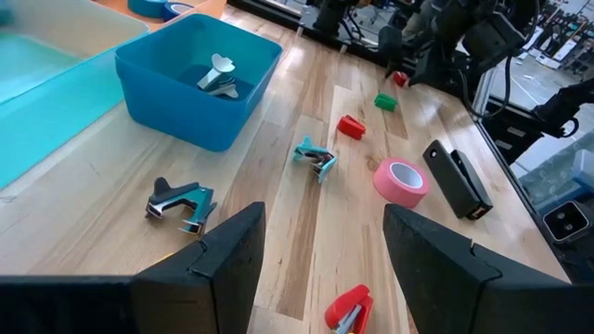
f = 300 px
Query: Sweeping a sheet leftward across the whole view, which ends up covered first: the pink tape or the dark staple remover?
Result: The pink tape.
Query: If the dark staple remover were nudged slightly leftward in the image, would it get farther sideways from the pink tape?
Result: Yes.
Query: If the camera fired its flash, would the dark staple remover catch less of that light than the pink tape?
Result: No.
Query: In a nearest-first ordering of the dark staple remover and the pink tape by distance from the camera, would placing the pink tape second be correct or wrong?
Result: Correct.
